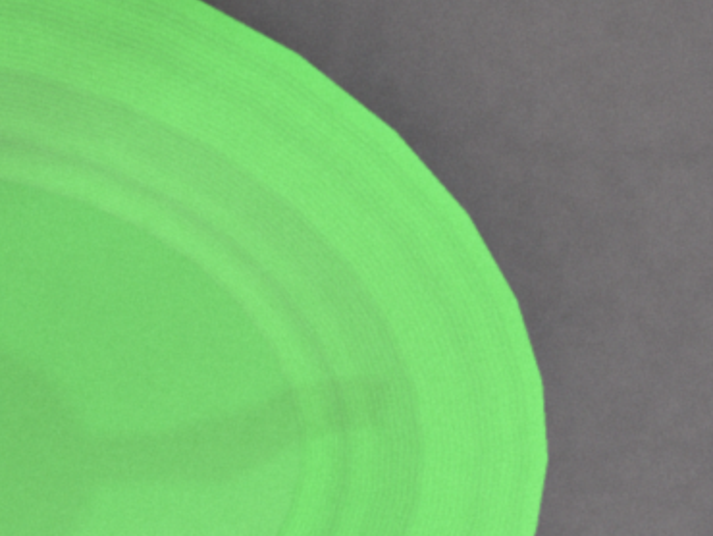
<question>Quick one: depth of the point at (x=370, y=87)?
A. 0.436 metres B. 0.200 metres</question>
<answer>B.</answer>
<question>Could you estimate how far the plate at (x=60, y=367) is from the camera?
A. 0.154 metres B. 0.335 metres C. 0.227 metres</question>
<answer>C.</answer>
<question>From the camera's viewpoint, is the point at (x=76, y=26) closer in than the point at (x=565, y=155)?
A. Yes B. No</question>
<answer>A.</answer>
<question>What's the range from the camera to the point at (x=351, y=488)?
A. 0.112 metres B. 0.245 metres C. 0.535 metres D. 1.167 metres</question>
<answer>B.</answer>
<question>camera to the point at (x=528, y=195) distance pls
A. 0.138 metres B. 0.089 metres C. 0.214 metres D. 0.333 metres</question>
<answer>C.</answer>
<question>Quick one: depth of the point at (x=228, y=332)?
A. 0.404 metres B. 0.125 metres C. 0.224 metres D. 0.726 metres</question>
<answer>C.</answer>
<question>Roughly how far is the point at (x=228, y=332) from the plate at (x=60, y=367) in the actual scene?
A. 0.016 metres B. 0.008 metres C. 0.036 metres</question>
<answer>C.</answer>
